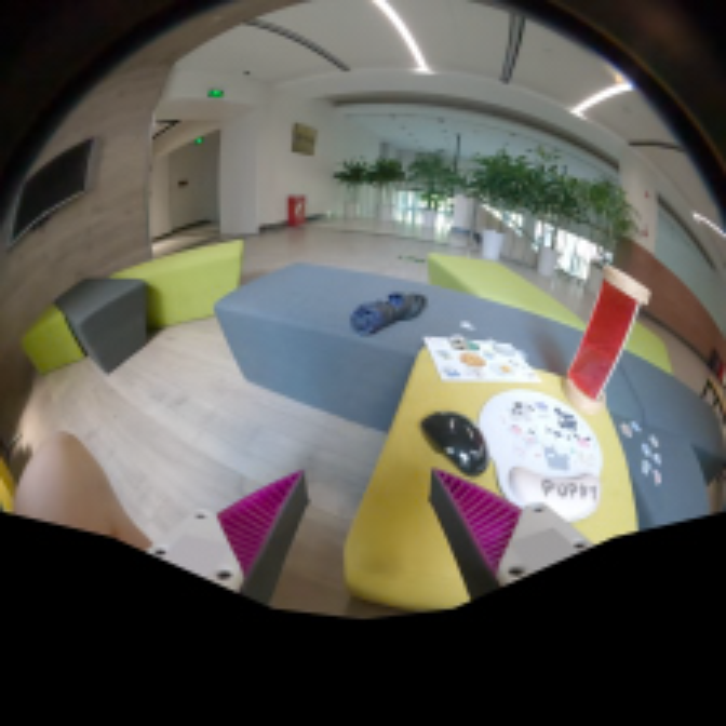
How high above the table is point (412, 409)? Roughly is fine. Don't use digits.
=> Zero centimetres
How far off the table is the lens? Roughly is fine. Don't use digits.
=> Twenty-eight centimetres
